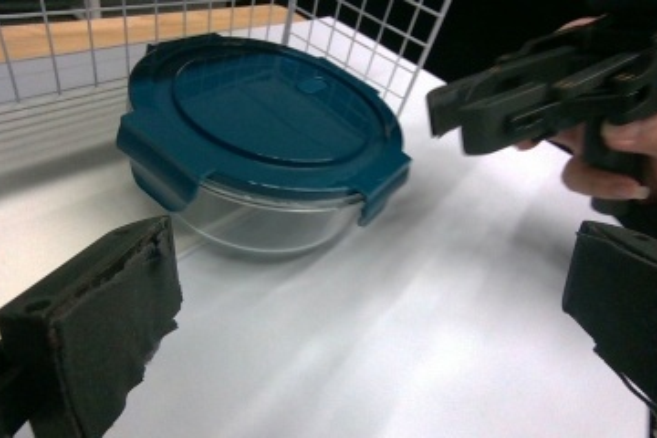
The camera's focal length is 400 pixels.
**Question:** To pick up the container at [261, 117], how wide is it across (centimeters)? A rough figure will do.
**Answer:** The container at [261, 117]: about 13cm.

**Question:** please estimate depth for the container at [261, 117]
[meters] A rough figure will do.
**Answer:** The camera is 0.21m from the container at [261, 117].

